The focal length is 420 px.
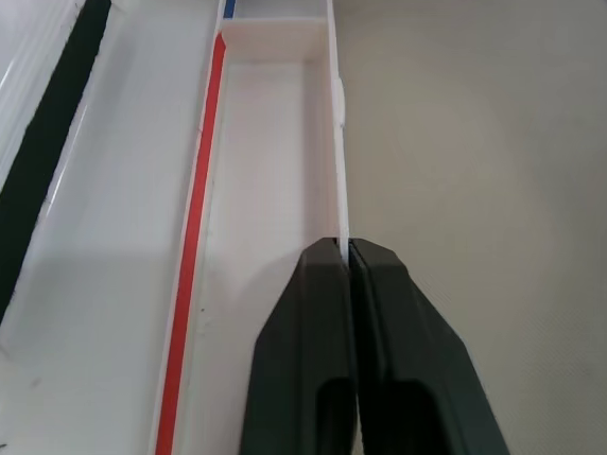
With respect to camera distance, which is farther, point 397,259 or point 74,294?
point 74,294

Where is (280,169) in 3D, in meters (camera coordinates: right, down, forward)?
(-0.007, -0.017, 0.123)

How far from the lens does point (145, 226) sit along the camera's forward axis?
11.4 centimetres

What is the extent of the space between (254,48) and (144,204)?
0.07 meters

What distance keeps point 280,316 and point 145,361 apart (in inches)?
1.79

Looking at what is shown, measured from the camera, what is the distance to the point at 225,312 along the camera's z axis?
0.333 feet

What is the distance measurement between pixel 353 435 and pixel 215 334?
4.3cm

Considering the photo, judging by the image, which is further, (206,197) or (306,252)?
(206,197)

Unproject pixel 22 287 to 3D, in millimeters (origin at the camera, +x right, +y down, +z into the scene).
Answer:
(-69, 15, 104)

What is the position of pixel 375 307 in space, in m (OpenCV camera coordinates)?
(0.012, 0.013, 0.068)

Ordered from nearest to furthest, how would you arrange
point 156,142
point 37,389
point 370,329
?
point 370,329 → point 37,389 → point 156,142

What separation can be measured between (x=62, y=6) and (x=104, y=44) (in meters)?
0.02

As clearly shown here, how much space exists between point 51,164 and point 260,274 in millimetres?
66

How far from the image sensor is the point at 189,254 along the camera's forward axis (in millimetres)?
107

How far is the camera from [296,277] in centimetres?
7.6

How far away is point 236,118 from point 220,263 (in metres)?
0.05

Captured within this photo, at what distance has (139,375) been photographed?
0.09 metres

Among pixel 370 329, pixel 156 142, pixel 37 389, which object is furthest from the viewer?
pixel 156 142

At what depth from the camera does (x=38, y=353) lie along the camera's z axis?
0.10 metres

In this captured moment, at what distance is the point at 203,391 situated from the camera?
0.09 m

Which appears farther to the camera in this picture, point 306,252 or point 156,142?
point 156,142

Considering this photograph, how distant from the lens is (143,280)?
106mm

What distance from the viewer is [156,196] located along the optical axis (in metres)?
0.12
